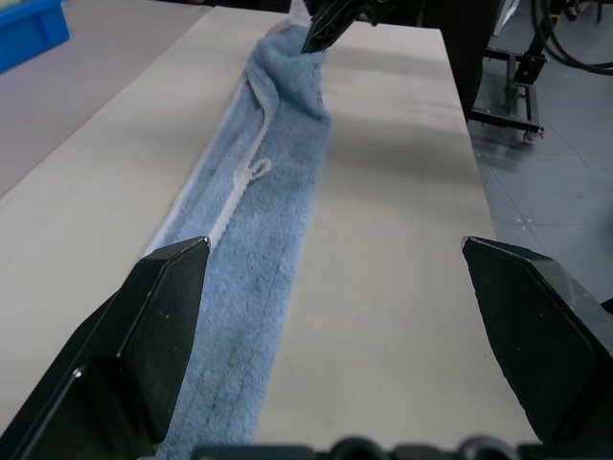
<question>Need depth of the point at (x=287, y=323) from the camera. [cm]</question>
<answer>22.0</answer>
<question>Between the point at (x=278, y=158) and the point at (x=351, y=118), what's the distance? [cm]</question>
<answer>10.9</answer>
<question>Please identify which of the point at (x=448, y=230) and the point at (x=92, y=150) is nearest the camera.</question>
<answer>point at (x=448, y=230)</answer>
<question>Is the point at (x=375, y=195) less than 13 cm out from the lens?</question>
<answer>No</answer>
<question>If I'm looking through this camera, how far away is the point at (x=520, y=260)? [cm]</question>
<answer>7.8</answer>
